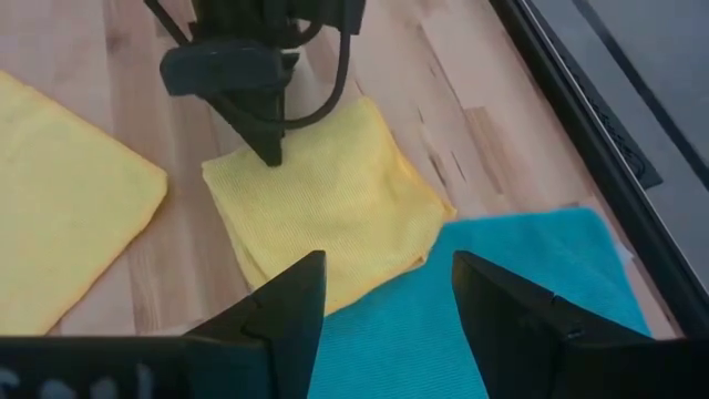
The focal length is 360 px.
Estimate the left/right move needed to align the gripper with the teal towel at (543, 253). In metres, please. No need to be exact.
Right: 0.15 metres

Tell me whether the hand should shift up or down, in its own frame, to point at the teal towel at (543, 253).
Down

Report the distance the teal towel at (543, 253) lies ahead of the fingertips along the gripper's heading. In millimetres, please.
171 millimetres

